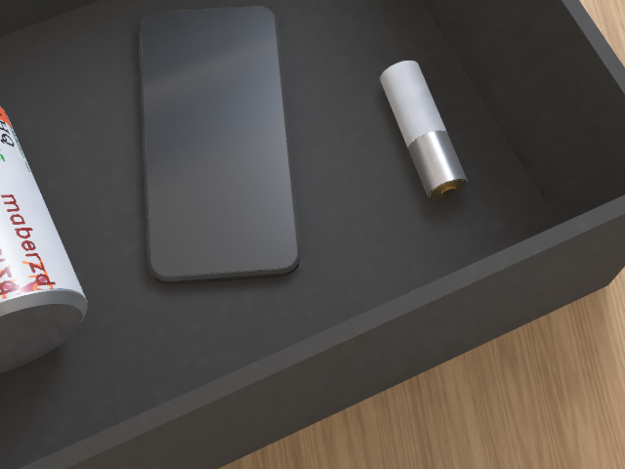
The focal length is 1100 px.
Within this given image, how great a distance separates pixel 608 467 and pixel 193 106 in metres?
0.26

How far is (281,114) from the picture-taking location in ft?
1.82

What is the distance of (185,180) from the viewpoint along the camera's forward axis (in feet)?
1.76

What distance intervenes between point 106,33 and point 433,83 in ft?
0.57

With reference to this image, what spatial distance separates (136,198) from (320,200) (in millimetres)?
91

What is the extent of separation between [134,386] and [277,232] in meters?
0.10

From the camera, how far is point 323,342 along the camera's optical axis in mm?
396

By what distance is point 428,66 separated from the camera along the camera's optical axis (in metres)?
0.58

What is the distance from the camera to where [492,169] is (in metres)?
0.56

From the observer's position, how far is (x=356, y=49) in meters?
0.58

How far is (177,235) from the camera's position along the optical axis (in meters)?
0.53

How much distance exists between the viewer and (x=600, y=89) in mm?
459

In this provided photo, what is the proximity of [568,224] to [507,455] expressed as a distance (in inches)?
5.35

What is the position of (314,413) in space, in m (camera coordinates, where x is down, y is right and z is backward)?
(0.079, 0.001, -0.487)

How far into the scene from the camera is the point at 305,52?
0.58 m

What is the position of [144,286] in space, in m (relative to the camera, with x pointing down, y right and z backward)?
(0.025, -0.080, -0.524)

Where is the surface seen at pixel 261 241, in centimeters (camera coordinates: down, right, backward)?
(0.4, -2.5, -52.7)
